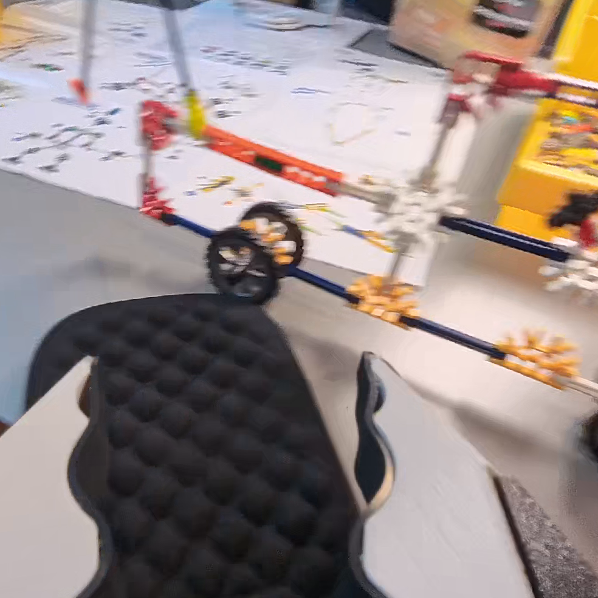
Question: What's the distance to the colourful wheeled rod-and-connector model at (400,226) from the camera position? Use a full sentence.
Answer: From the viewpoint of this photo, the colourful wheeled rod-and-connector model at (400,226) is 23.7 cm away.

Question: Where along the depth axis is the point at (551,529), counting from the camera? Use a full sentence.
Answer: The point at (551,529) sits 7.9 cm from the camera.

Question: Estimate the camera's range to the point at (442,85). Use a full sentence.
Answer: The point at (442,85) sits 61.6 cm from the camera.

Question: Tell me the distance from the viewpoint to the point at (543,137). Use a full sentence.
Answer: The photo places the point at (543,137) at a depth of 51.8 cm.

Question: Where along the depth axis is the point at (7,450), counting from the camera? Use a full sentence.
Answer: The photo places the point at (7,450) at a depth of 8.5 cm.

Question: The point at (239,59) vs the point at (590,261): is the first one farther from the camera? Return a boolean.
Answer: True

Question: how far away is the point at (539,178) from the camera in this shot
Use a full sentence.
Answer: By my estimate, the point at (539,178) is 34.5 cm from the camera.

